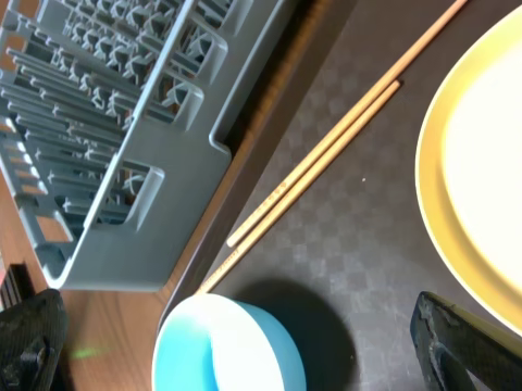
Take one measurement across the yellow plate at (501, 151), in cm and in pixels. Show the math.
Real size: about 14.9 cm
Edges: (500, 22), (500, 319)
Apparent size = 319 - 22 = 297 px
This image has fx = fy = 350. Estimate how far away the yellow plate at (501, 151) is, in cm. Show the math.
Distance from the camera = focal length * real size / apparent size = 350 * 14.9 / 297 = 17.6 cm
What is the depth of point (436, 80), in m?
0.215
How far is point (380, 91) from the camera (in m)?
0.234
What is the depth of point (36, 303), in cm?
8.4
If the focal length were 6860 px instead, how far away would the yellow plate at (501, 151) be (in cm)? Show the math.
Distance from the camera = focal length * real size / apparent size = 6860 * 14.9 / 297 = 344.2 cm
